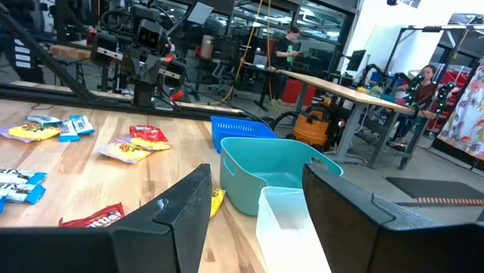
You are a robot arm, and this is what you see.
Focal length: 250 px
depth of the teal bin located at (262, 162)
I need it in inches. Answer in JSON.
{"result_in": 20.0}
